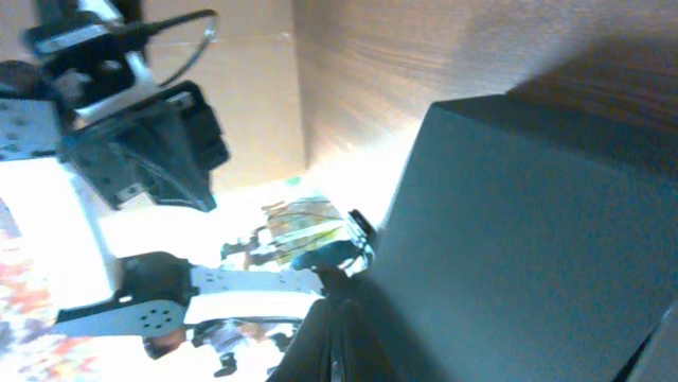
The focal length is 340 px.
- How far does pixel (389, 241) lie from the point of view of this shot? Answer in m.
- 0.391 m
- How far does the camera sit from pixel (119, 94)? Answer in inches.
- 8.8 in
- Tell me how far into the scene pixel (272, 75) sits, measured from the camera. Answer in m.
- 0.900 m
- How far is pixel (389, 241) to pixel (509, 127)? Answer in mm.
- 197 mm
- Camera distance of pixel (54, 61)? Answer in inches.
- 7.3 in
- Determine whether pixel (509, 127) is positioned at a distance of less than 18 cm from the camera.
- no
